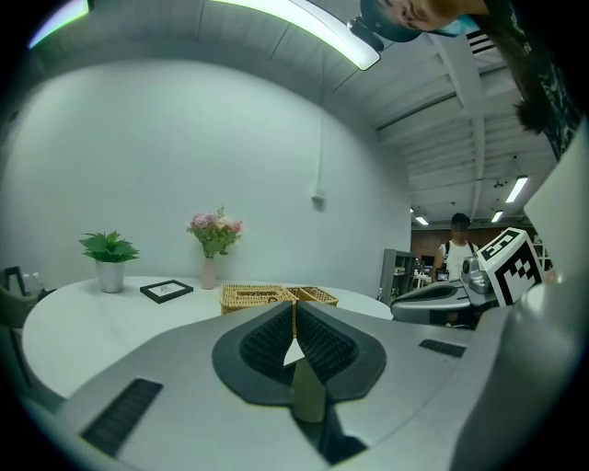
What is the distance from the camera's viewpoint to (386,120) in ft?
4.694

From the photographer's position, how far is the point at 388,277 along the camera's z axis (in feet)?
4.438

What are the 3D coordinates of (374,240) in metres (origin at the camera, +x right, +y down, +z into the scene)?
(0.824, 0.066, 1.342)

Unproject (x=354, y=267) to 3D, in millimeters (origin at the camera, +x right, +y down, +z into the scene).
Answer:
(532, 296, 1171)

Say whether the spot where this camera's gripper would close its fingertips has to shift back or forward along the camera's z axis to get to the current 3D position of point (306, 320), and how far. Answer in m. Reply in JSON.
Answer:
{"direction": "back", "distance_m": 0.025}

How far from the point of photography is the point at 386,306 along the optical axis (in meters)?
0.544

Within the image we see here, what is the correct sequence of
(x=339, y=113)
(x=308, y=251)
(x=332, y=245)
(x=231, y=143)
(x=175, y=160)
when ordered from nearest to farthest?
(x=175, y=160) < (x=231, y=143) < (x=308, y=251) < (x=332, y=245) < (x=339, y=113)

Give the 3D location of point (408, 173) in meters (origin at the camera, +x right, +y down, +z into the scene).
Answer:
(2.177, -1.177, 2.126)

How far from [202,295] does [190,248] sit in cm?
27.4

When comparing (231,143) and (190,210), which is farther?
(231,143)

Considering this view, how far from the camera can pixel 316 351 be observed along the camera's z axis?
72 millimetres

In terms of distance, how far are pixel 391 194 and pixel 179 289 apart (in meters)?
2.221

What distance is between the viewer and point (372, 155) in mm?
1413

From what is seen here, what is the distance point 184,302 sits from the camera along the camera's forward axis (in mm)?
350

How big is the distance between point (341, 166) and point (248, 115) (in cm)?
83.9

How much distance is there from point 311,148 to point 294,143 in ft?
0.474

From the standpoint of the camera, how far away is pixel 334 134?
1.095 meters

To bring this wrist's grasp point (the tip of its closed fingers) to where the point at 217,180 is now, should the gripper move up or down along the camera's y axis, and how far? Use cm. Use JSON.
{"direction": "up", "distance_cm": 33.5}

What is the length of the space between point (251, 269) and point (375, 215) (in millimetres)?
1336

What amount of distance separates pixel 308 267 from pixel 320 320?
873 millimetres

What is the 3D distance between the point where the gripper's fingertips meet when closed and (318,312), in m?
0.031

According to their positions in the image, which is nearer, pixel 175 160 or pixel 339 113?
pixel 175 160

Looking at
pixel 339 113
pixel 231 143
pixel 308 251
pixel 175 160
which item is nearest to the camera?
pixel 175 160

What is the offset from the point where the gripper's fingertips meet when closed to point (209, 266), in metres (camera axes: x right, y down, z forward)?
(-0.354, 0.076, 0.392)

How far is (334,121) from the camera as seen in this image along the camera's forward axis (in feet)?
3.638

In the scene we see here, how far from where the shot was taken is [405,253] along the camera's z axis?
1518mm

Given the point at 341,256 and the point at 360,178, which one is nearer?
the point at 341,256
